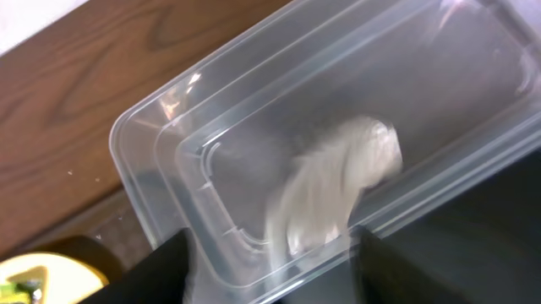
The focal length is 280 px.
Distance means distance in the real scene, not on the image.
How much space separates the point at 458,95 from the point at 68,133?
1.245 feet

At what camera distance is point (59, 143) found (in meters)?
0.286

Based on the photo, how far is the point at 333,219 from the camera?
0.729 ft

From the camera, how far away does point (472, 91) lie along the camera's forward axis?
0.762ft

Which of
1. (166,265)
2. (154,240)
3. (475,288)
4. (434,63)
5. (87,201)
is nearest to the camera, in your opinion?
(166,265)

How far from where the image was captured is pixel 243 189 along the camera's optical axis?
243 millimetres

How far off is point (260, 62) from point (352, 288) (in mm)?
199

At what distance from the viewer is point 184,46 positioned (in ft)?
0.925

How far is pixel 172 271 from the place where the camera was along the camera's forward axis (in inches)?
3.24

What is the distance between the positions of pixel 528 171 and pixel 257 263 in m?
0.233

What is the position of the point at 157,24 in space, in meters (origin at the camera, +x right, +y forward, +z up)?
(-0.118, 0.291, 0.134)

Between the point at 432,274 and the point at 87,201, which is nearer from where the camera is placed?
the point at 432,274

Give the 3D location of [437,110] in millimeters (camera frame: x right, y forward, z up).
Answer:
(146, 234, 35)

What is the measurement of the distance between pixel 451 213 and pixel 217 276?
204mm

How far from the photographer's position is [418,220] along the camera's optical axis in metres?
0.224

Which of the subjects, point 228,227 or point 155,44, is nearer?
point 228,227

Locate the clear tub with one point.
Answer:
(169, 144)

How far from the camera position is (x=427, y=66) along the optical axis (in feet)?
0.790
